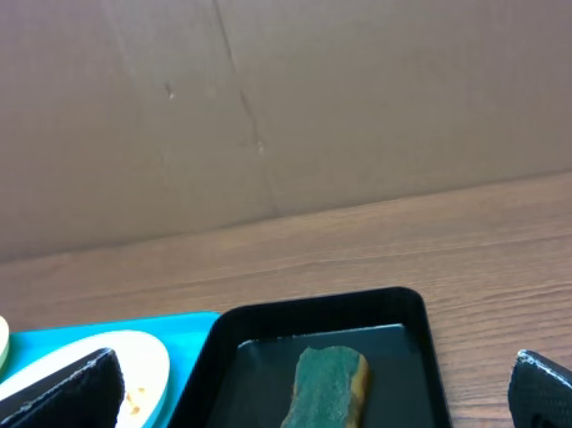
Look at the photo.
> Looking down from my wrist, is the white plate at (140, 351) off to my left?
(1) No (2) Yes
(2)
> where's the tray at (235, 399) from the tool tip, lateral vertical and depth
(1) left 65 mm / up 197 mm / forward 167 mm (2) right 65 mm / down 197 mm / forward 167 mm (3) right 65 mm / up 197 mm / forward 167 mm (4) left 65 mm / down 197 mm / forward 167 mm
(4)
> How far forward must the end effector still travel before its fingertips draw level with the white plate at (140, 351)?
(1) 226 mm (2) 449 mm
(1)
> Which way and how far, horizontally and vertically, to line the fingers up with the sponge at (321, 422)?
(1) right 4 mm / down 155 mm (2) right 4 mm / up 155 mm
(1)
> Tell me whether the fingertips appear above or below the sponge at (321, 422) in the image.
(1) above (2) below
(1)
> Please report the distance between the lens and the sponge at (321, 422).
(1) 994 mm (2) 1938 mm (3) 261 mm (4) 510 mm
(3)
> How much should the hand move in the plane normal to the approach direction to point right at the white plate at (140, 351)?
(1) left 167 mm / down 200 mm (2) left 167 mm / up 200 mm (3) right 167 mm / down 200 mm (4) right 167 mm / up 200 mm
(1)
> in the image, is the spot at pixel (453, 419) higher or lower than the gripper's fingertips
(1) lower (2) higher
(1)
